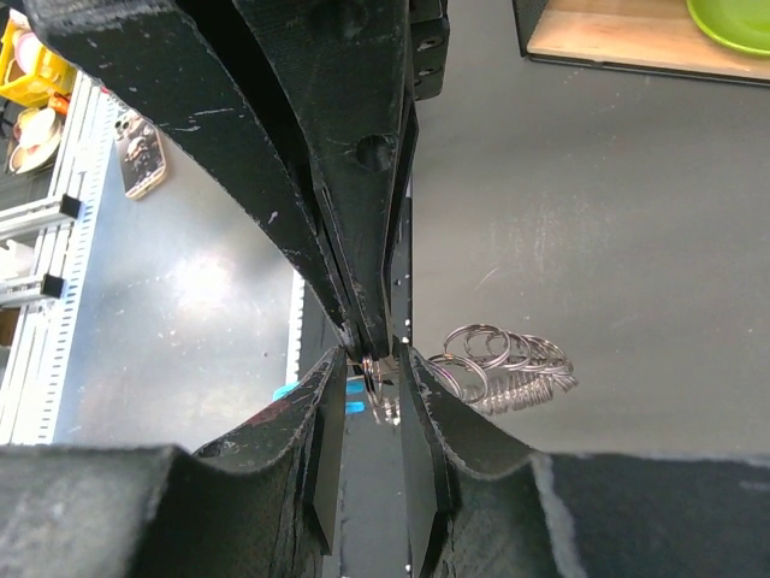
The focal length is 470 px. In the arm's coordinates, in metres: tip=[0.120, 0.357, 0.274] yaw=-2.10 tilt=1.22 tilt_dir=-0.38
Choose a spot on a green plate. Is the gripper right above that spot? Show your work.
Green plate: at (736, 23)
Going straight down, the gripper lands at: (373, 356)
Offset right in the picture ≈ 0.212 m
Offset up in the picture ≈ 0.286 m
Picture right, in the arm's axes = (cos(yaw), sin(yaw)) = (cos(-2.10), sin(-2.10)) = (-0.505, -0.863)
Picture up, in the arm's axes = (-sin(yaw), cos(yaw)) = (0.863, -0.505)
Move = offset right · picture right + offset up · picture up = 0.212 · (-0.505, -0.863) + 0.286 · (0.863, -0.505) = (0.140, -0.327) m
Goal = tip + move = (0.120, 0.357) + (0.140, -0.327) = (0.260, 0.030) m
Distance to move = √(0.140² + (-0.327)²) = 0.356 m
Lined up (within 0.02 m)? 0.356 ≥ 0.02, so no
